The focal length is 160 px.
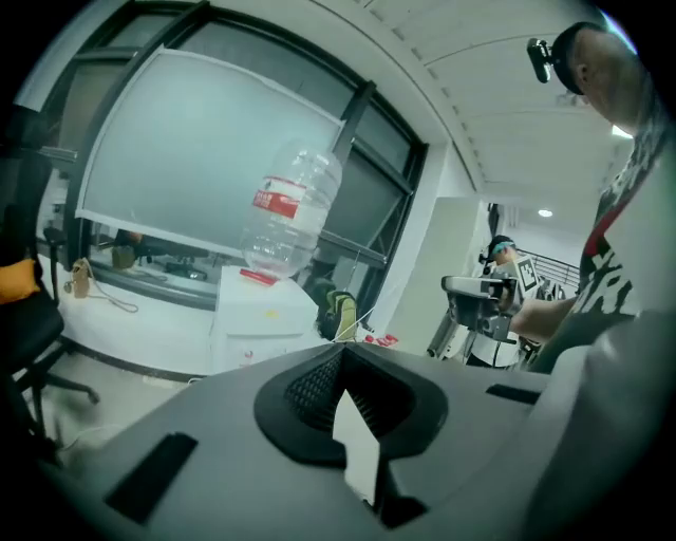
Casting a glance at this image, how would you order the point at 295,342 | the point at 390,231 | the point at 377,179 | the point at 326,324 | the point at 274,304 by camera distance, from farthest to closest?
the point at 390,231, the point at 377,179, the point at 326,324, the point at 295,342, the point at 274,304

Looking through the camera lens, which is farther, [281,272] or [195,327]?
[195,327]

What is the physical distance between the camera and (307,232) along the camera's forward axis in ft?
1.540

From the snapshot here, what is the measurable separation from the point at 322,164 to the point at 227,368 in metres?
0.685

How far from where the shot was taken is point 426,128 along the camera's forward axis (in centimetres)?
119.6

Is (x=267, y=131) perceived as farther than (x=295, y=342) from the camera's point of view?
Yes

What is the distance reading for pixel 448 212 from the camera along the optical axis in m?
1.166

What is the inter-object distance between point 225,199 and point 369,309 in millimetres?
1547

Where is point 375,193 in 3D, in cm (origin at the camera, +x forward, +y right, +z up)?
(141.3, 34.0, 70.0)

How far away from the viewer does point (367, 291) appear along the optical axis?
5.526ft

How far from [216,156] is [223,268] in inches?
29.54

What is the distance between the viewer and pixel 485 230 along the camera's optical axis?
1.139 m

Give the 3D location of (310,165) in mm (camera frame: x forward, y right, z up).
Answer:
(403, -84, 290)

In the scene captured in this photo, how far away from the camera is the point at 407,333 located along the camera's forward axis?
124.8 centimetres

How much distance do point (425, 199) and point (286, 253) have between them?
4.874 feet

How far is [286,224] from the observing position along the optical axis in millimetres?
413

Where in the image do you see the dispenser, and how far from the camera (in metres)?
(260, 316), 0.396 metres

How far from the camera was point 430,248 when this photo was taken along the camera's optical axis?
125.2 cm
